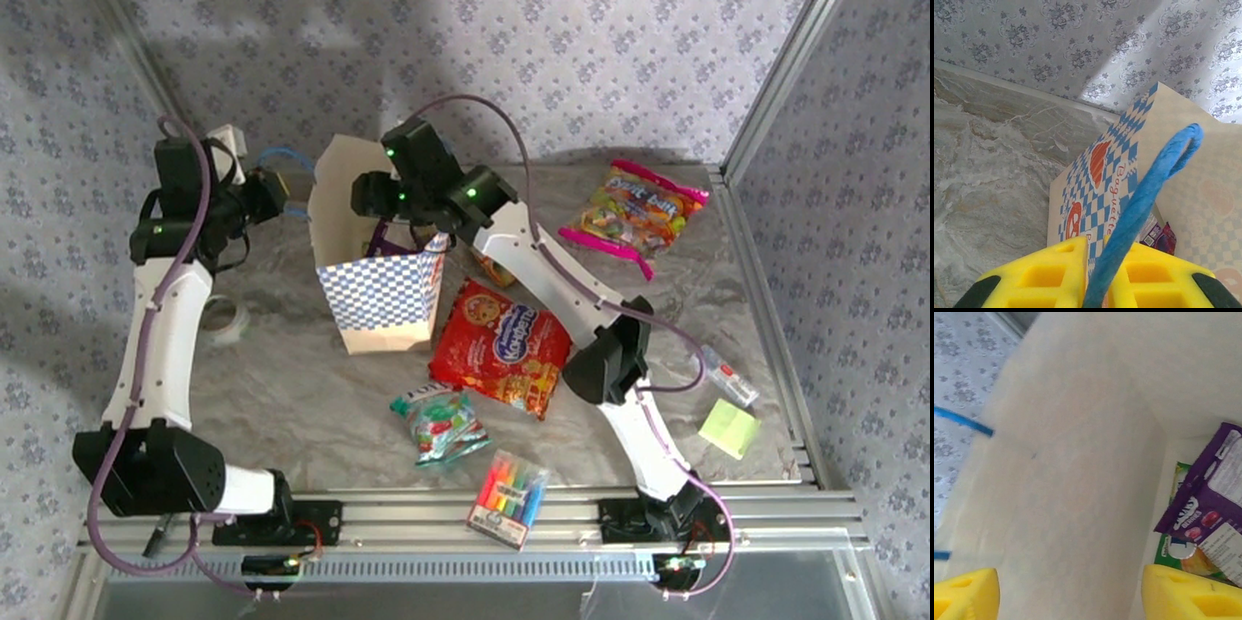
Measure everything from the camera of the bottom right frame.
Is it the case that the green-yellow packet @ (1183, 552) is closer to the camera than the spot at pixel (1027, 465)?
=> no
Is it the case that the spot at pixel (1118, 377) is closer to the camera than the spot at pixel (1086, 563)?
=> yes
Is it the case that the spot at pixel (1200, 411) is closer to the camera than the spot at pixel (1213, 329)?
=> no
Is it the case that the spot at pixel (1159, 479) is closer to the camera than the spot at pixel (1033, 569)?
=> no
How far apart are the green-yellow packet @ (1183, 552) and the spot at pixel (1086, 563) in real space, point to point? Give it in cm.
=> That's roughly 11.3 centimeters.
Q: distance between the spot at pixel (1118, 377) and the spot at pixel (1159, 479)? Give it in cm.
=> The distance is about 18.8 centimeters.
